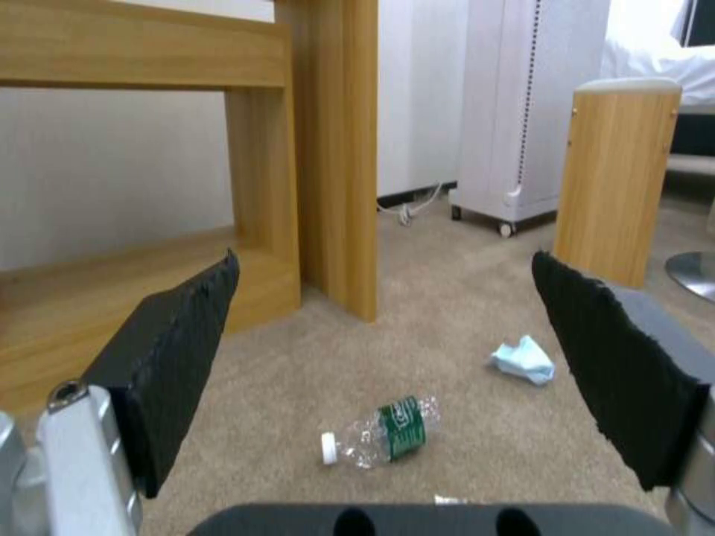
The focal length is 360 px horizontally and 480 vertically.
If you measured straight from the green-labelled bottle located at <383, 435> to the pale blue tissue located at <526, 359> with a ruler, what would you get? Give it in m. about 0.253 metres
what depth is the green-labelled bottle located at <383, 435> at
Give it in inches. about 16.9 inches
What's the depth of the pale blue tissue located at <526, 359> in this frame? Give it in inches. about 21.3 inches
